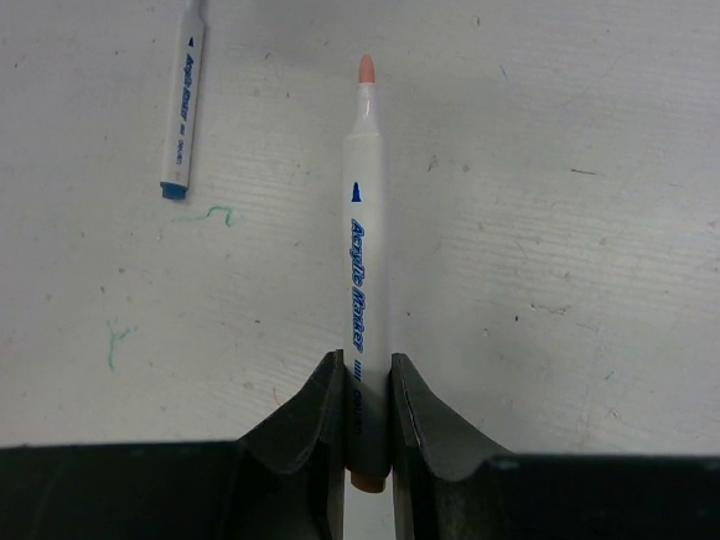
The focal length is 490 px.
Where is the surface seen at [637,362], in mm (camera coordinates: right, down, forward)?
(110, 36, 187)

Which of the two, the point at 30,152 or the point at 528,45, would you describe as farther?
the point at 30,152

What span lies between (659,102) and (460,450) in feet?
0.60

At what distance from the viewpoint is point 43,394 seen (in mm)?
268

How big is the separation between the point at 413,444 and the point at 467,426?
0.01 metres

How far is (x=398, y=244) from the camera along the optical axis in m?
0.22

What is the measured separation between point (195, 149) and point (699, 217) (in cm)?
23.1

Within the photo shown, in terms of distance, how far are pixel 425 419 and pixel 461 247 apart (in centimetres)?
12.7

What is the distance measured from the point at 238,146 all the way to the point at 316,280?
7.9 cm

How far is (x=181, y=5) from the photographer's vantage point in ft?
0.86

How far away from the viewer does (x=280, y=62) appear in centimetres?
24.3

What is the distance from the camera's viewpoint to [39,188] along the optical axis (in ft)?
0.92

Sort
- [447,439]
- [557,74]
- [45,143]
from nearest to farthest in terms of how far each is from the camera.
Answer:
[447,439] < [557,74] < [45,143]

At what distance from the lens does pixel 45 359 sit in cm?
27.0

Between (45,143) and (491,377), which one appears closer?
(491,377)

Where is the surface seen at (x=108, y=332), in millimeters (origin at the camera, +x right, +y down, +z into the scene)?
(-133, 33, 259)

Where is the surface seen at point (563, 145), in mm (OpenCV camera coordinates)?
(85, -52, 202)

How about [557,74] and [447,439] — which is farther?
[557,74]

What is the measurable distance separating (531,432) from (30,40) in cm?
34.4

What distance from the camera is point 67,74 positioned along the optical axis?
281mm

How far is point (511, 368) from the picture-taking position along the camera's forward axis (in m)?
0.20

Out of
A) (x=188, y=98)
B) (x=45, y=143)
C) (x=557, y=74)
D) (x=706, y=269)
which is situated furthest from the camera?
(x=45, y=143)

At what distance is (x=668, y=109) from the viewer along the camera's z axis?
7.57 inches
